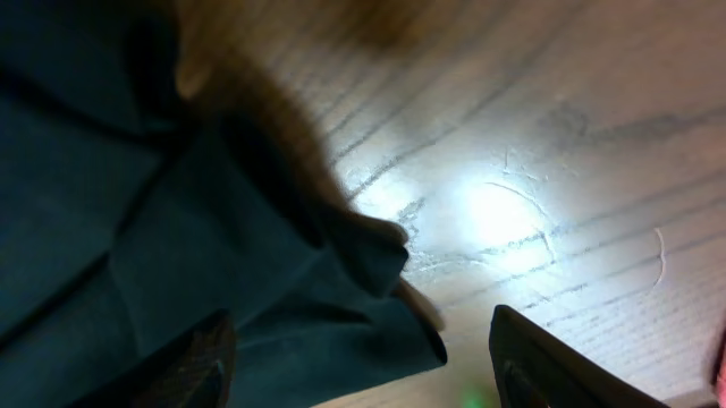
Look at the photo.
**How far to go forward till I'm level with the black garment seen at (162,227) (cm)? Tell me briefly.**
About 3.0 cm, forward only.

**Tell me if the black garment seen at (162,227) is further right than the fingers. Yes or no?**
no

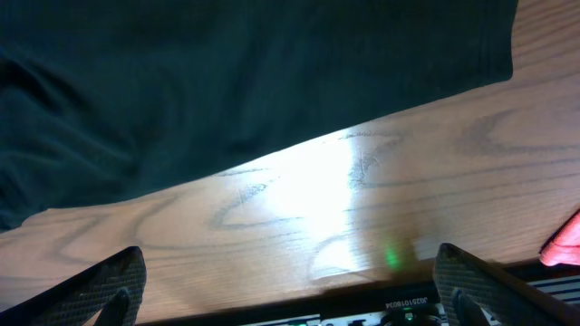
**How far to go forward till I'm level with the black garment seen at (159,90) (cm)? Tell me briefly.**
About 12.5 cm, forward only.

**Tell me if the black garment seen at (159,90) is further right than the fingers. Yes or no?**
no

